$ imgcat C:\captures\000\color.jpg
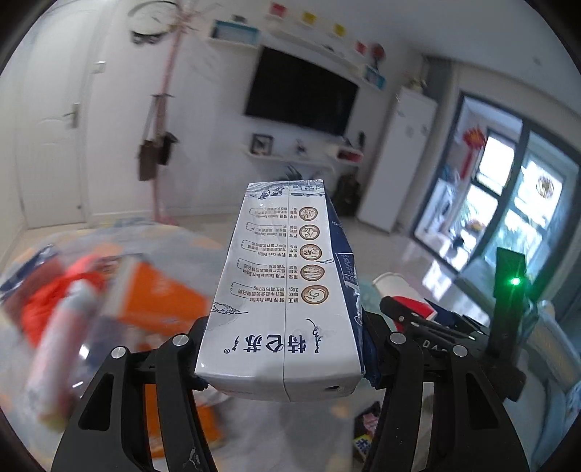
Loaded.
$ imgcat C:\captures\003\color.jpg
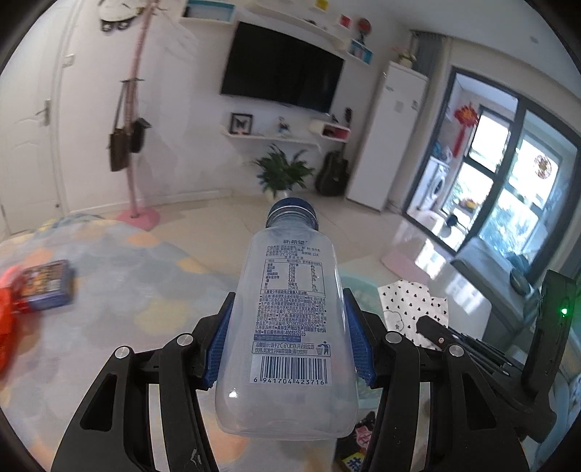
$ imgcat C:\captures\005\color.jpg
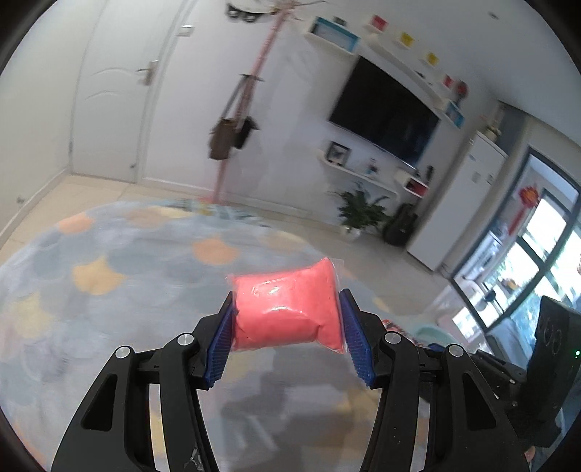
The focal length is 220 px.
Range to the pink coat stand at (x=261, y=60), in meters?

1.00 metres

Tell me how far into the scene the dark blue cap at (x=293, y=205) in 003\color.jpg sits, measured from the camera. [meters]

0.16 metres

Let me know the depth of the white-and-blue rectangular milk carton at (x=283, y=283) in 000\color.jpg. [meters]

0.09 metres

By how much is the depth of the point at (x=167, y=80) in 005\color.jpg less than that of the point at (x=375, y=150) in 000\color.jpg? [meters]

1.33 metres

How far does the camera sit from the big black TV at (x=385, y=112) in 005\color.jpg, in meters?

1.49 metres

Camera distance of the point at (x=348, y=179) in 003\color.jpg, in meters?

2.43 metres

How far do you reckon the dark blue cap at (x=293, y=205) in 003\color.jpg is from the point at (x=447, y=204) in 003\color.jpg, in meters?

3.92 metres

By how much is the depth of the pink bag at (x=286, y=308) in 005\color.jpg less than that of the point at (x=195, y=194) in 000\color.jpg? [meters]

1.63 metres

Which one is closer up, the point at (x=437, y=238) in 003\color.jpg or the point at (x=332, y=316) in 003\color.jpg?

the point at (x=332, y=316) in 003\color.jpg

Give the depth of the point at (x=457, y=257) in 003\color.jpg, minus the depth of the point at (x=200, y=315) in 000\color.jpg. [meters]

0.98 metres

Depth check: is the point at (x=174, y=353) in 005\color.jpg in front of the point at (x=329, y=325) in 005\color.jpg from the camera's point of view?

yes

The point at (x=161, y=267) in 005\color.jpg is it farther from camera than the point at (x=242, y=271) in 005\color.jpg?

no

